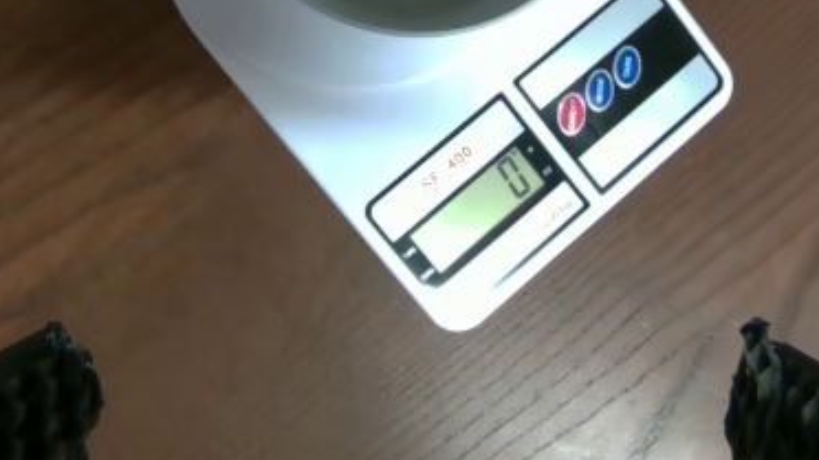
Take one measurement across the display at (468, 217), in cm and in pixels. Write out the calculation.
Physical size ≈ 5.1 cm
Opposite edges: (426, 255), (529, 165)
Size in the image = √((529 - 426)² + (255 - 165)²) = 137 px
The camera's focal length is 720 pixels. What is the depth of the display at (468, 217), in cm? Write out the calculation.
Distance = focal length · physical size / size in the image = 720 · 5.1 / 137 = 26.8 cm
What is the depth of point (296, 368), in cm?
27.2
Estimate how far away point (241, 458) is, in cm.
26.7
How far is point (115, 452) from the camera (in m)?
0.264
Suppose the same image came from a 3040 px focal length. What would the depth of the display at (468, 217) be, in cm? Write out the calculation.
Distance = focal length · physical size / size in the image = 3040 · 5.1 / 137 = 113.2 cm
